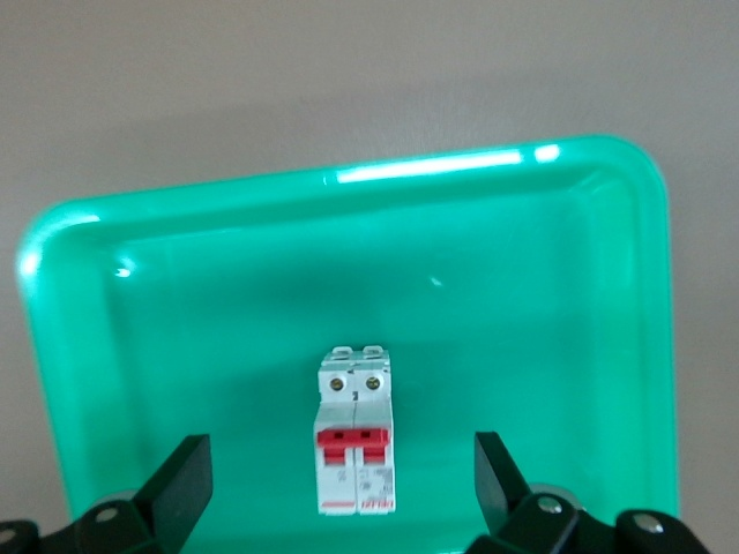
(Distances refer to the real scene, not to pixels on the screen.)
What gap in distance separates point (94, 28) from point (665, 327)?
337mm

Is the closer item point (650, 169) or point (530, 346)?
point (650, 169)

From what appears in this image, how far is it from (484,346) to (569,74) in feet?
0.512

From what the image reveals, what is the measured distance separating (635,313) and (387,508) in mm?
158

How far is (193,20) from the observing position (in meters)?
0.237

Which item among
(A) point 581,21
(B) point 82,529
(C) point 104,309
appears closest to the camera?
(B) point 82,529

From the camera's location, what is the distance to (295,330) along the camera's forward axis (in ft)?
0.847

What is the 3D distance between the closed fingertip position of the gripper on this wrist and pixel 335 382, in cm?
5.8

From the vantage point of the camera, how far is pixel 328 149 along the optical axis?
0.245 m

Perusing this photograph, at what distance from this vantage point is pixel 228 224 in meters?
0.248

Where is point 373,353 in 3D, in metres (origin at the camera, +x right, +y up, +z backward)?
(0.001, -0.042, -0.250)

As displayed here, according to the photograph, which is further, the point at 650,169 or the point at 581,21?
the point at 581,21

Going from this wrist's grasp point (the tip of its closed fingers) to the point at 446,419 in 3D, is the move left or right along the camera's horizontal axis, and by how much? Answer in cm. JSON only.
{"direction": "right", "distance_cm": 5.5}

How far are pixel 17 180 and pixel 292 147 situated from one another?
0.513 feet

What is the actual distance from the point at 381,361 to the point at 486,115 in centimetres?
14.4

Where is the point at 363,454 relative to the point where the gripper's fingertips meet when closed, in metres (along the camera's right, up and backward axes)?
(0.007, -0.018, -0.035)

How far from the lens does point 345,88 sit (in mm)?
241

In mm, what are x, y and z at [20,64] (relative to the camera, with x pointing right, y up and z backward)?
(-191, 116, -240)

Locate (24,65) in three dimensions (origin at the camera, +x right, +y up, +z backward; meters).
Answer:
(-0.188, 0.116, -0.240)

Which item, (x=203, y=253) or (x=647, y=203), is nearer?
(x=647, y=203)

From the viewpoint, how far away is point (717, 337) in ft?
0.838

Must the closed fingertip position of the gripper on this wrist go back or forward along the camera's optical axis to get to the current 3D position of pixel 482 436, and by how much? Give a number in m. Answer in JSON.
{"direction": "back", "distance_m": 0.021}

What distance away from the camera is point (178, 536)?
0.123 meters

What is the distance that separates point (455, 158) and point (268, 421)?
183 mm

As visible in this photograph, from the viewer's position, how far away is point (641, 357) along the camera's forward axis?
0.231 m

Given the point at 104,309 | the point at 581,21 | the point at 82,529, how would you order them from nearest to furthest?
the point at 82,529 < the point at 581,21 < the point at 104,309

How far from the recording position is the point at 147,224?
237mm
